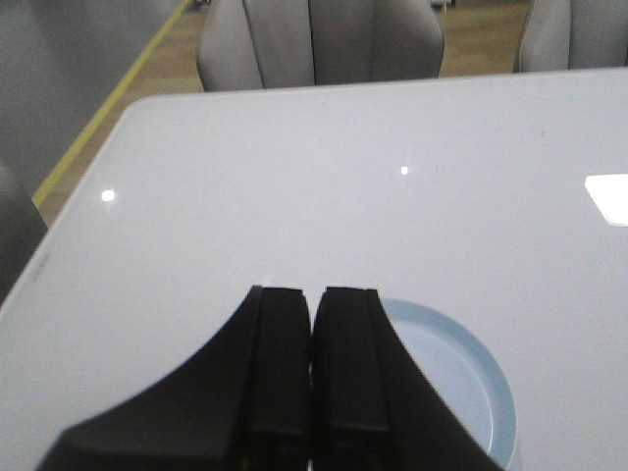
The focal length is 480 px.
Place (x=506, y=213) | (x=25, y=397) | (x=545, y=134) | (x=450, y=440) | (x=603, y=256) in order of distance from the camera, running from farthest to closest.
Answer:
(x=545, y=134) > (x=506, y=213) > (x=603, y=256) > (x=25, y=397) > (x=450, y=440)

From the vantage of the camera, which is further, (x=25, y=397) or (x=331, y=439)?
(x=25, y=397)

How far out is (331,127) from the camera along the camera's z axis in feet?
2.332

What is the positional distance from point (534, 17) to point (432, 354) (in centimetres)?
70.7

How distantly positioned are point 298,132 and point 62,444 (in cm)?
66.2

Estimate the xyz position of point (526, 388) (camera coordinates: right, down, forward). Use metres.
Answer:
(0.171, 0.141, 0.391)

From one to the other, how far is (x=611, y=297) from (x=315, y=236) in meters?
0.293

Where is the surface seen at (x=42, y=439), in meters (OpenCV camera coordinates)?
(-0.220, 0.182, 0.391)

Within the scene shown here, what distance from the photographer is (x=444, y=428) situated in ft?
0.234

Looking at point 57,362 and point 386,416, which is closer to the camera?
point 386,416

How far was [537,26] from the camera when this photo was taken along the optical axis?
2.803 feet

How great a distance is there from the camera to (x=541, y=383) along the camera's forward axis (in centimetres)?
39.4

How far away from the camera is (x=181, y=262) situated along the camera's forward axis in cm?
52.6

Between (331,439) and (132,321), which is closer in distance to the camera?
(331,439)

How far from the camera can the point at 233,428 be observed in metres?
0.065

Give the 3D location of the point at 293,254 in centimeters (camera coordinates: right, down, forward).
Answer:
(-2.3, 4.4, 52.1)

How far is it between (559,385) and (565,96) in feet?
1.602

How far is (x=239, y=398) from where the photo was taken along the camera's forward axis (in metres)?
0.072

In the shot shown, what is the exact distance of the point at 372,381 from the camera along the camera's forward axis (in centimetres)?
8.1

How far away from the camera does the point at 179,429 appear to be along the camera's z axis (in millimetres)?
64

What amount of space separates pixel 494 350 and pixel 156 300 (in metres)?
0.324

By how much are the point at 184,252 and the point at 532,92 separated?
56.4 centimetres

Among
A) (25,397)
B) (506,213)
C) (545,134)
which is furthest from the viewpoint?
(545,134)
